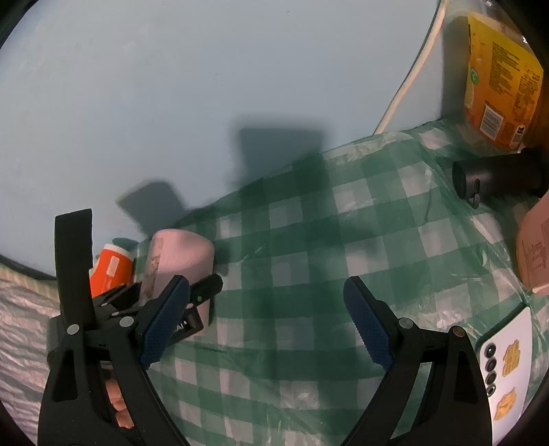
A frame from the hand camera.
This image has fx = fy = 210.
> Compute the depth of the spot at pixel <262, 324> in camera coordinates. Answer in cm. Number only.
18.1
> Of the two, the spot at pixel <408, 174> and the spot at pixel <190, 344>, which is closest to the camera?
spot at pixel <408, 174>
> Work out which of the spot at pixel <165, 76> and the spot at pixel <333, 164> is closer to the camera.
spot at pixel <165, 76>
> Camera-to-spot at pixel <280, 353> range, in cm? Number only.
16.2
> The spot at pixel <301, 52> is how far from the camera, in cm? Number only.
11.8
> Roughly how far is the spot at pixel <190, 344> from the spot at pixel <165, 76> in the actual scene, in cm? Number only.
26.5
